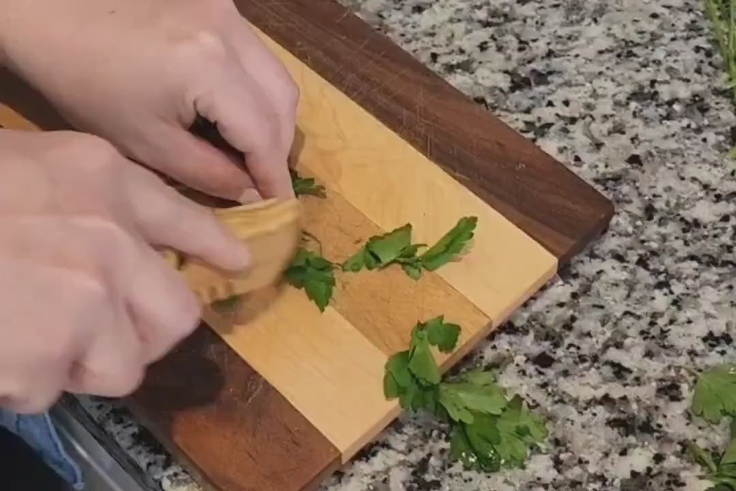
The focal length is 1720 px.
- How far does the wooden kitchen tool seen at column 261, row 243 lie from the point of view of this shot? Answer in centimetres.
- About 90.1 centimetres
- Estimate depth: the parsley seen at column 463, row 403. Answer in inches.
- About 35.6 inches
